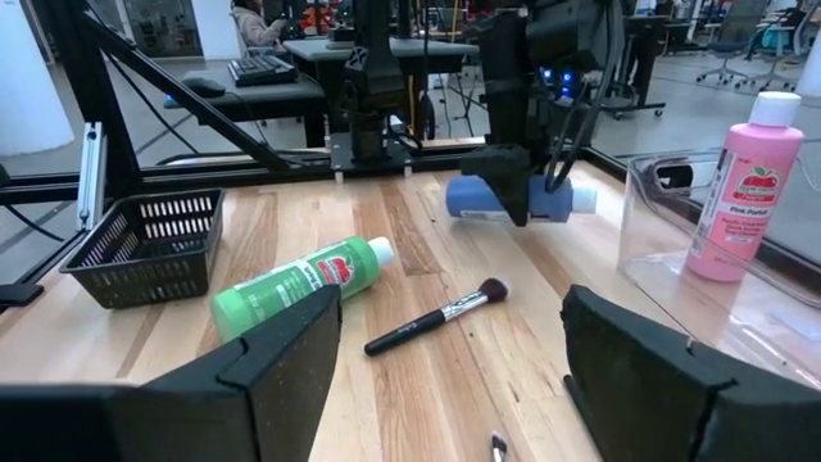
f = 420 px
If this photo were printed on thin paper and viewed from the printed side, on which side would the white cap located at (776, 104) be: right or left?
Right.
Does moving the white cap located at (776, 104) a short way to the right in the image take it farther from the green bottle located at (347, 263)?
Yes.
To swap the pink bottle located at (762, 145) and the green bottle located at (347, 263), which way should someone at the camera slide the pink bottle located at (762, 145), left or right?
Left.
